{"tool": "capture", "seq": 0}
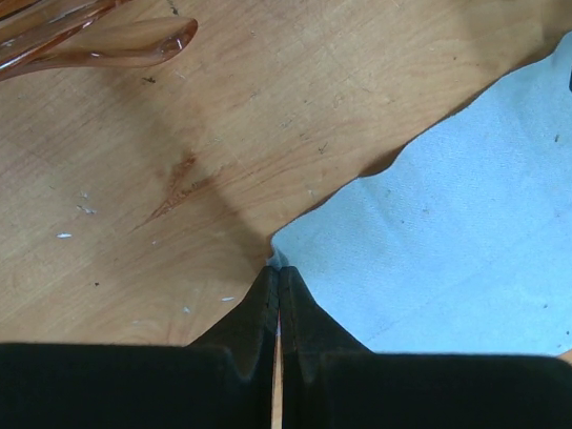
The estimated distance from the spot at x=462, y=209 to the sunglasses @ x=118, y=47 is 117 millimetres.
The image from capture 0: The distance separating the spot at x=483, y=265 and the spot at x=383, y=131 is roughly 69 millimetres.
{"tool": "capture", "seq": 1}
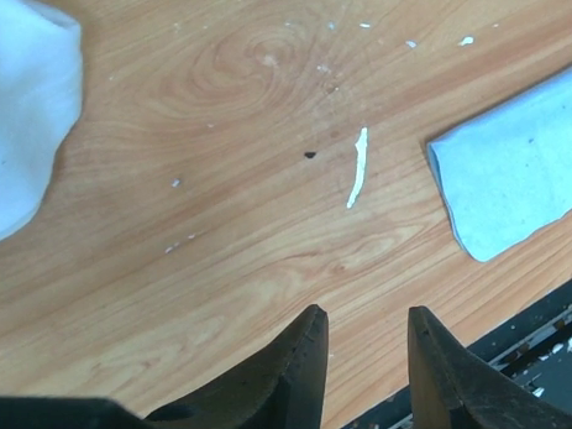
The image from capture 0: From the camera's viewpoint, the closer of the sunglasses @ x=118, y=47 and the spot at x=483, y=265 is the sunglasses @ x=118, y=47.
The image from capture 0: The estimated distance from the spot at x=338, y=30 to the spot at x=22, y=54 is 79 millimetres.
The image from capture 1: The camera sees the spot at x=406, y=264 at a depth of 241 millimetres.
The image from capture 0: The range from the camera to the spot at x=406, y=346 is 180 millimetres.
